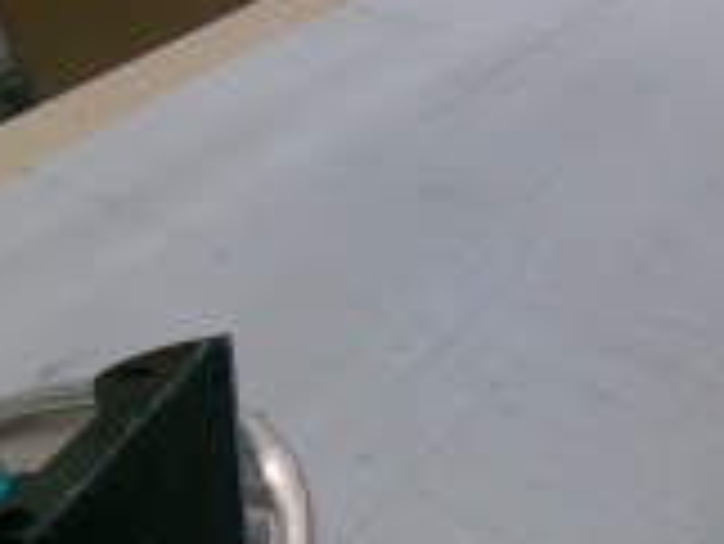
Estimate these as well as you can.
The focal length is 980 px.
Question: is the spot at pixel (2, 312) closer than 23cm to the camera
(A) No (B) Yes
Answer: (A)

Question: how much farther is the spot at pixel (83, 195) compared to the spot at pixel (56, 316)
(A) 1.6cm (B) 7.0cm (C) 3.3cm (D) 14.7cm
Answer: (B)

Question: Quick one: depth of the spot at pixel (658, 447)?
(A) 8.3cm (B) 14.7cm (C) 26.2cm (D) 46.7cm
Answer: (C)

